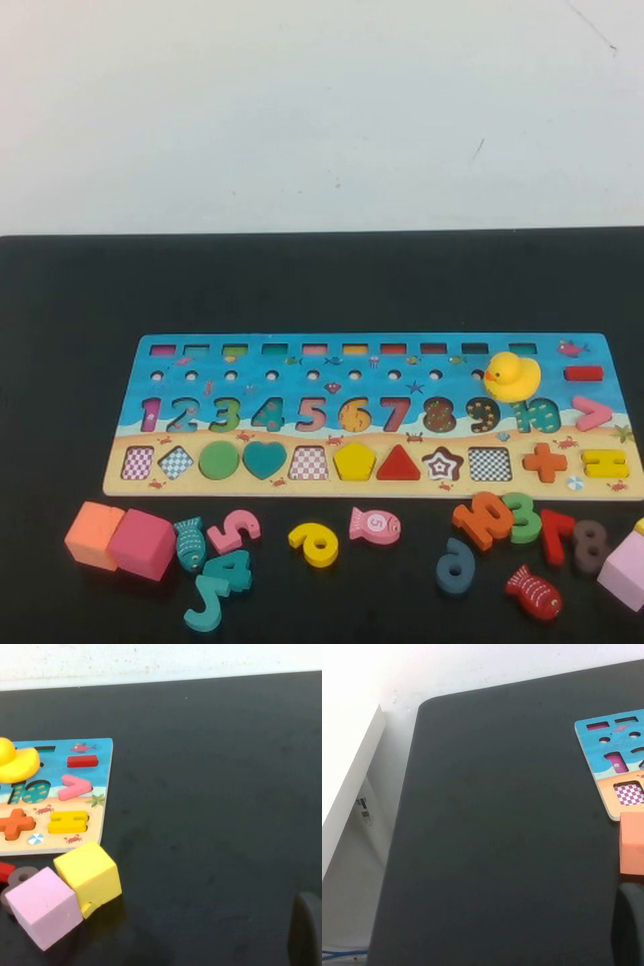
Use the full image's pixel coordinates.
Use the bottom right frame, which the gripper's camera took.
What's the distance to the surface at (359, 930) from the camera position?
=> about 95.0 centimeters
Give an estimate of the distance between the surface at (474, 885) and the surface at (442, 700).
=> about 43.6 centimeters
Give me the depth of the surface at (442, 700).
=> about 72.7 centimeters
